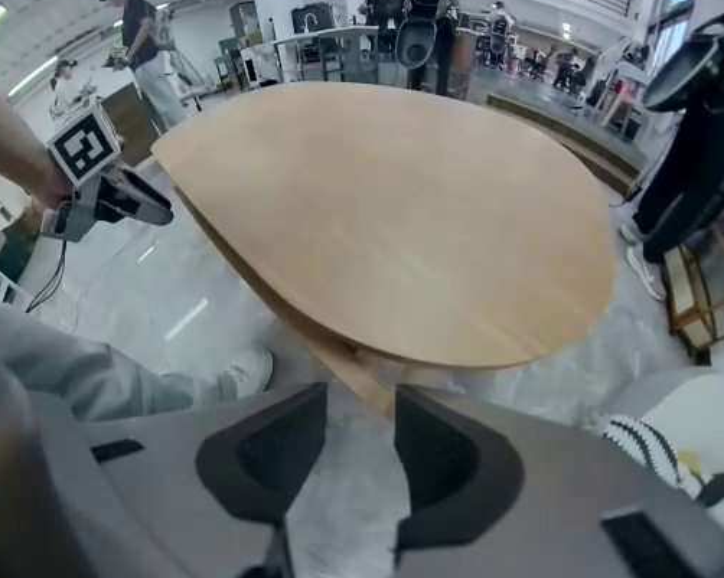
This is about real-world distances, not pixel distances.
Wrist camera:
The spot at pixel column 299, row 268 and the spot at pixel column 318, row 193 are 7.8 cm apart.
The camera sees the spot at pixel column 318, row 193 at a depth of 16.9 cm.
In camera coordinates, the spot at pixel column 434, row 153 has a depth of 20.5 cm.
